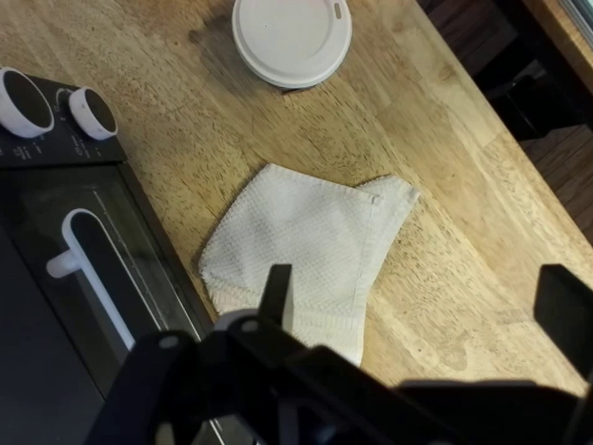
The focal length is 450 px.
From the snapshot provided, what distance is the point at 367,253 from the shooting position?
471 mm

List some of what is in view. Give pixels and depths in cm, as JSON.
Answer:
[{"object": "white cloth", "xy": [309, 248], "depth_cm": 46.3}, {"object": "handle bar", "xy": [97, 283], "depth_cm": 25.8}, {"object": "oven door", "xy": [31, 211], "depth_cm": 29.4}]

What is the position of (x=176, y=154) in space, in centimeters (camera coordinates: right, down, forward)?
(-12.0, -6.8, 46.6)

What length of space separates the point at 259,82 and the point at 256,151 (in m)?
0.07

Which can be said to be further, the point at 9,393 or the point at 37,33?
the point at 37,33

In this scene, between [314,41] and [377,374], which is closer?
[314,41]

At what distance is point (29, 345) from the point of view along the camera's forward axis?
0.862 ft

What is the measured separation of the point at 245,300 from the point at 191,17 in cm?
28.5

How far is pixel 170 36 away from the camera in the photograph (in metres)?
0.46

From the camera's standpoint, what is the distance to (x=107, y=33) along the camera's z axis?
1.488 feet

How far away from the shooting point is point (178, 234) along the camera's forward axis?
0.47 m

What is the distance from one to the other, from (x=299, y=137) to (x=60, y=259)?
262mm

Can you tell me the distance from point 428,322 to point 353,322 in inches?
3.48

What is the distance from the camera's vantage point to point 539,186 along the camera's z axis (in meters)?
0.48

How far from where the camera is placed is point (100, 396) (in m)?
0.27

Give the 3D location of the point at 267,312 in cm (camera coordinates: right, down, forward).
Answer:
(-0.8, 2.5, 12.6)

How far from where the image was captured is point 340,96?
1.523 feet

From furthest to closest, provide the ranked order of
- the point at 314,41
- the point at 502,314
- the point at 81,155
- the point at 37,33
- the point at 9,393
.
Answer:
the point at 502,314 > the point at 37,33 > the point at 81,155 > the point at 314,41 > the point at 9,393
